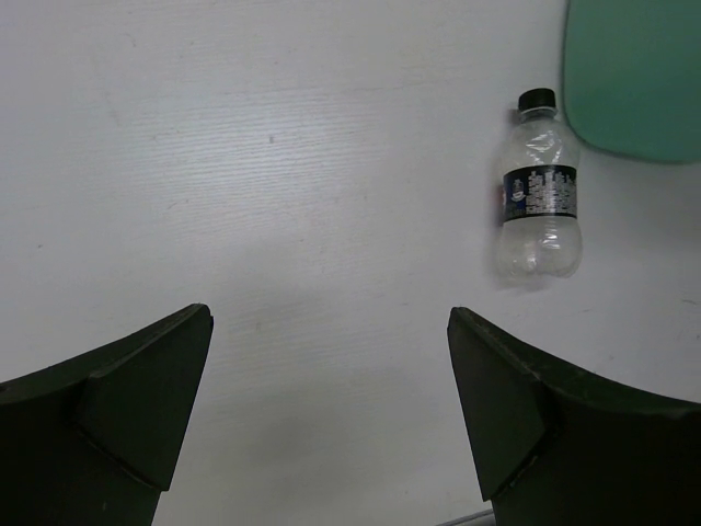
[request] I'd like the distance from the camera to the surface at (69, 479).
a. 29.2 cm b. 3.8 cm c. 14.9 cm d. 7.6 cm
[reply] d
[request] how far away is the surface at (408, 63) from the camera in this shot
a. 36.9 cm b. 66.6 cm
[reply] a
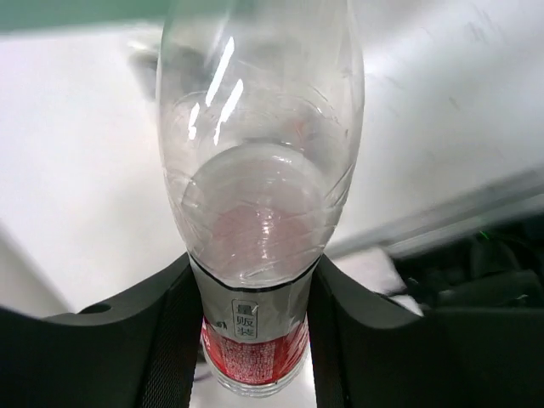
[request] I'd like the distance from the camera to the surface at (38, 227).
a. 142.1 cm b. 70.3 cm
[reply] b
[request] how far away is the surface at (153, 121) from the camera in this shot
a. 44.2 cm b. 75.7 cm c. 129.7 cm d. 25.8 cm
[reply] a
